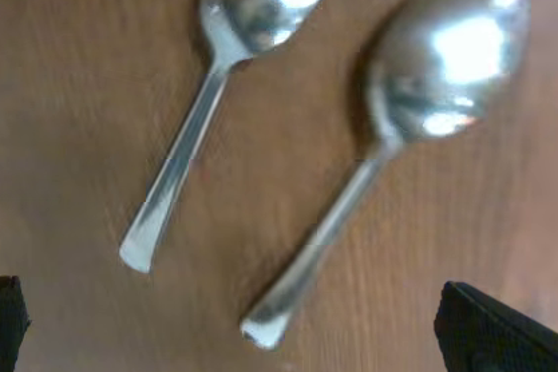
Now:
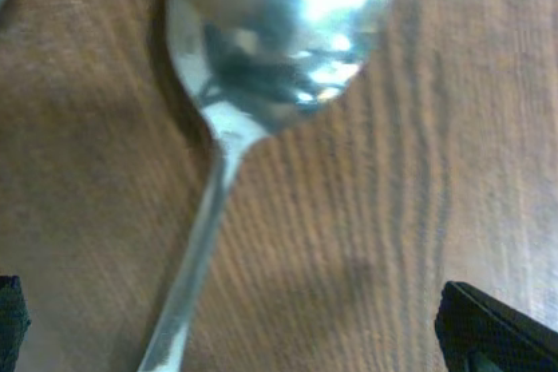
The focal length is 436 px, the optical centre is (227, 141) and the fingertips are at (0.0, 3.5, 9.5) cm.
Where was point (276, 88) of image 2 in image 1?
[420, 117]
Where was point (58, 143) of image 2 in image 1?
[271, 126]
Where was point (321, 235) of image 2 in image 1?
[425, 220]
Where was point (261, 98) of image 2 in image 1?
[410, 120]
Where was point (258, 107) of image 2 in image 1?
[408, 125]
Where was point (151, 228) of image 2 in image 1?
[312, 191]
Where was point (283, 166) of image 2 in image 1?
[412, 168]
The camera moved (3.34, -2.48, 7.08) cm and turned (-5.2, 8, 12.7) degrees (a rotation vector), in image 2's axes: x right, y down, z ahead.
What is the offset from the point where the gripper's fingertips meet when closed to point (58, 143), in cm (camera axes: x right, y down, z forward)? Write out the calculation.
Match in image 1: (271, 126)
Lens distortion: small
With the camera's turn undone = (271, 126) rotated by (5.2, -8, -12.7) degrees = (202, 84)
Disparity in x = 202 - 58 = 144 px
Pixels from centre = 202 - 227 = -25 px
Depth = (focal length * move right - pixels from centre * move ahead) / disparity = (436 * 3.34 - (-25) * 7.08) / 144 = (1456.24 - (-177)) / 144 = 1633.24 / 144 = 11.3 cm
Right of the camera = (x - centre x) * depth / focal length = (58 - 227) * 11.3 / 436 = -4.4 cm
Down from the camera = (y - centre y) * depth / focal length = (143 - 141) * 11.3 / 436 = 0.1 cm
From the fingertips = (right, down, depth) - fingertips = (-4.4, 0.1, 11.3) - (0.0, 3.5, 9.5) = (-4.4, -3.4, 1.8) cm
Would closing now pinch that exact spot? no
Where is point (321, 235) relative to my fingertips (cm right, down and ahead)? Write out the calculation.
Match in image 1: (425, 220)
Lens distortion: small
With the camera's turn undone = (425, 220) rotated by (5.2, -8, -12.7) degrees = (362, 141)
Disparity in y = 141 - 235 = -94 px
Pixels from centre = 141 - 141 = 0 px
Depth = (focal length * move down - pixels from centre * move ahead) / disparity = (436 * (-2.48) - 0 * 7.08) / (-94) = (-1081.28 - 0) / (-94) = -1081.28 / (-94) = 11.5 cm
Right of the camera = (x - centre x) * depth / focal length = (321 - 227) * 11.5 / 436 = 2.5 cm
Down from the camera = (y - centre y) * depth / focal length = (235 - 141) * 11.5 / 436 = 2.5 cm
From the fingertips = (right, down, depth) - fingertips = (2.5, 2.5, 11.5) - (0.0, 3.5, 9.5) = (2.5, -1.0, 2.0) cm
Would closing now pinch that exact spot? no
